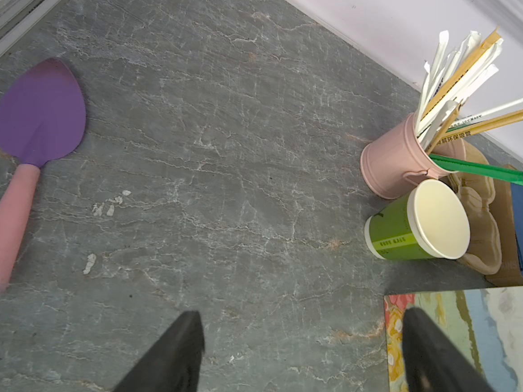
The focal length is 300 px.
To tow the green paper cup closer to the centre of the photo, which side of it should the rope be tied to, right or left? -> left
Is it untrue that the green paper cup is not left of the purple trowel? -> no
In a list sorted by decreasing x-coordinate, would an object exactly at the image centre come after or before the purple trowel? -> before
